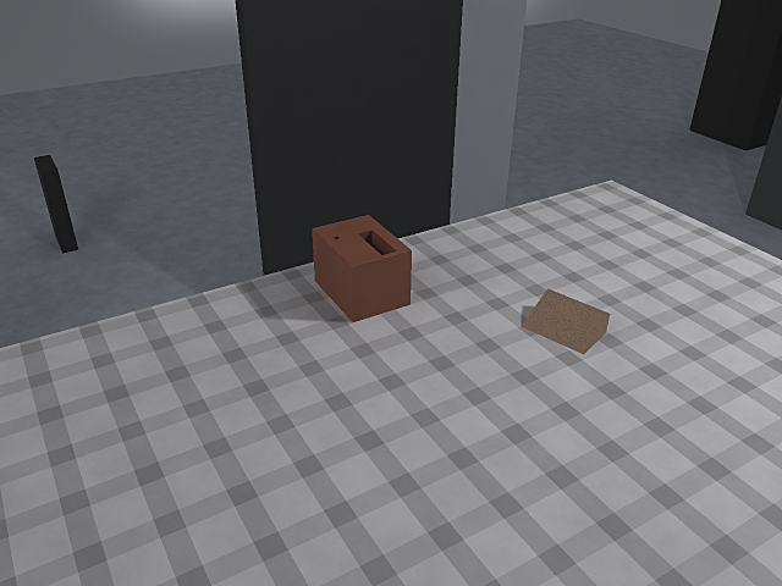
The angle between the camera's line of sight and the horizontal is 32 deg.
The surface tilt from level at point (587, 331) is 26 deg.
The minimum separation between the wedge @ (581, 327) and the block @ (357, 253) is 128 millimeters.
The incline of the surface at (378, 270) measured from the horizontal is 90 deg.
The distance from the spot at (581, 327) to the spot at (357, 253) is 254 millimeters.
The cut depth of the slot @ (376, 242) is 16 millimeters.
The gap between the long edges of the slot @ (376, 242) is 20 millimeters.
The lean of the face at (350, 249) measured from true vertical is 90 deg.
